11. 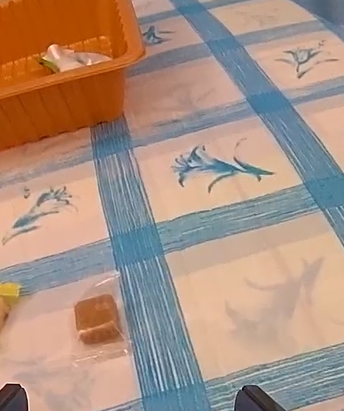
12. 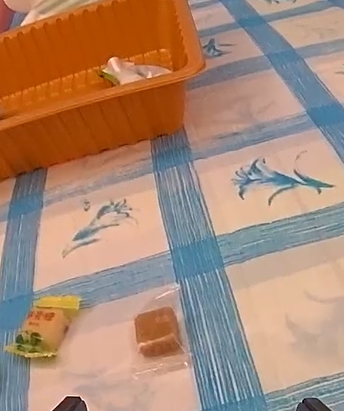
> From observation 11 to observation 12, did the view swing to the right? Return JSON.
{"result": "no"}
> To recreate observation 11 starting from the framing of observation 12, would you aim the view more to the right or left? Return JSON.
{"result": "right"}
